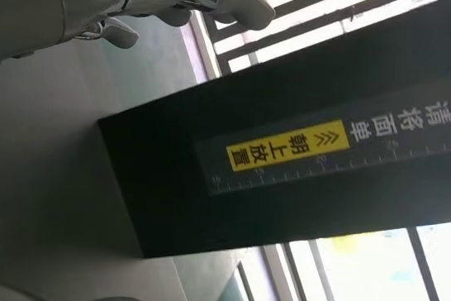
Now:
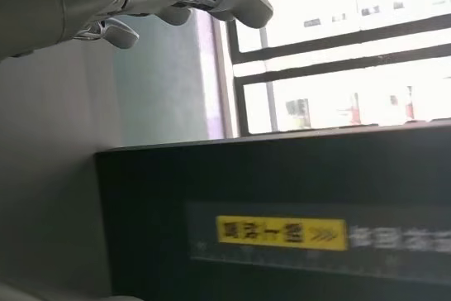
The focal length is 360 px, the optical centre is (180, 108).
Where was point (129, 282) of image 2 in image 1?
[154, 234]
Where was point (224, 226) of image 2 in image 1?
[233, 156]
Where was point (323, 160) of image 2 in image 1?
[314, 69]
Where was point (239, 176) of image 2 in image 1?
[239, 105]
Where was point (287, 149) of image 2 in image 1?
[278, 67]
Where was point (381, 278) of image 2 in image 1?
[385, 163]
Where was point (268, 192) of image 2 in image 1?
[269, 112]
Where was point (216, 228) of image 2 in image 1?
[228, 160]
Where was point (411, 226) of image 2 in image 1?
[402, 109]
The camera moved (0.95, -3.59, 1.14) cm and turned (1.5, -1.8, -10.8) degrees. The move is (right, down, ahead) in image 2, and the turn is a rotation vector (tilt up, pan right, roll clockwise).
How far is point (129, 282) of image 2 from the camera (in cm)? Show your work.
Same point in image 1: (154, 234)
Lens distortion: small
Without the rotation = (154, 234) rotated by (-1.5, 1.8, 10.8) degrees = (141, 238)
Parallax in y = 238 - 282 = -44 px
Pixels from centre = 238 - 108 = 130 px
Depth = (focal length × move down - pixels from centre × move ahead) / parallax = (360 × (-3.59) - 130 × 1.14) / (-44) = (-1292.4 - 148.2) / (-44) = -1440.6 / (-44) = 32.7 cm
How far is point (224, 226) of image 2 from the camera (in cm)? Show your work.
Same point in image 1: (233, 156)
Lens distortion: small
Without the rotation = (233, 156) rotated by (-1.5, 1.8, 10.8) degrees = (234, 176)
Parallax in y = 176 - 226 = -50 px
Pixels from centre = 176 - 108 = 68 px
Depth = (focal length × move down - pixels from centre × move ahead) / parallax = (360 × (-3.59) - 68 × 1.14) / (-50) = (-1292.4 - 77.52) / (-50) = -1369.92 / (-50) = 27.4 cm
